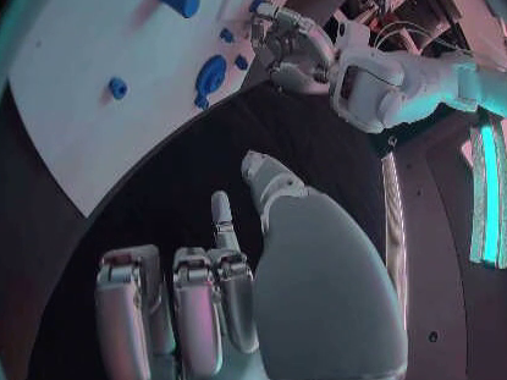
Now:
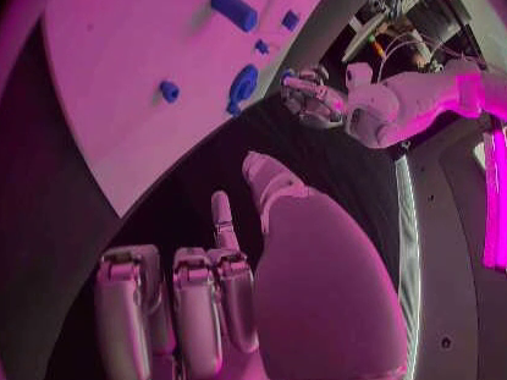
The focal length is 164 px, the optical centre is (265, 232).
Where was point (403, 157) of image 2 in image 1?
[390, 154]
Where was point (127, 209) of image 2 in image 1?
[92, 209]
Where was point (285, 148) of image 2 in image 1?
[268, 145]
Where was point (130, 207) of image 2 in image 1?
[95, 207]
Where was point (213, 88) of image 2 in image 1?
[174, 82]
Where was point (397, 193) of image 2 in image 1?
[384, 192]
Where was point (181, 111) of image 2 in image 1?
[135, 108]
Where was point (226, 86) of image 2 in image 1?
[191, 78]
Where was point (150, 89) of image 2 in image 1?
[101, 89]
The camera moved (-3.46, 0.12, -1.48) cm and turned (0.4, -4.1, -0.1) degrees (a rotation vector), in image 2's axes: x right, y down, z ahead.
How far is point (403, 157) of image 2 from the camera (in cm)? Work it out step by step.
Match in image 1: (390, 154)
Lens distortion: too large to triangulate
Estimated depth ≈ 206.6 cm
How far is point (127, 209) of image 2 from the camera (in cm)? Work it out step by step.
Match in image 1: (92, 209)
Lens distortion: too large to triangulate
Estimated depth ≈ 18.0 cm
